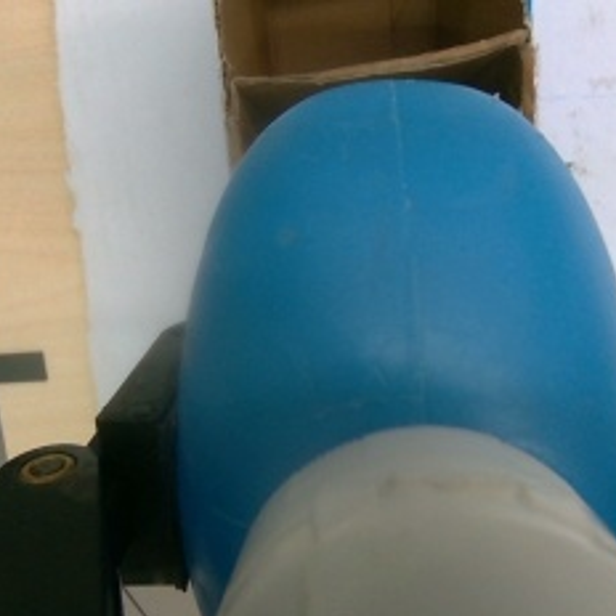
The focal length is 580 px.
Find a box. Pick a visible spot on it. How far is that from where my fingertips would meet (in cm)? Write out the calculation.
Where the fingertips would meet: at (370, 358), depth ≈ 11.4 cm
Box: at (304, 46), depth ≈ 33.8 cm
Forward = object depth - fingertip depth = 33.8 - 11.4 = 22.4 cm
Right of the fingertips ≈ -2.0 cm
Down from the fingertips ≈ -16.9 cm
Total distance = √(forward² + right² + down²) = √(22.4² + (-2.0)² + (-16.9)²) = 28.1 cm
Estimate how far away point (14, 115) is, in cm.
37.7
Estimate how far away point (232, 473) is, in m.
0.072
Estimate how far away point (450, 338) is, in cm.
7.0
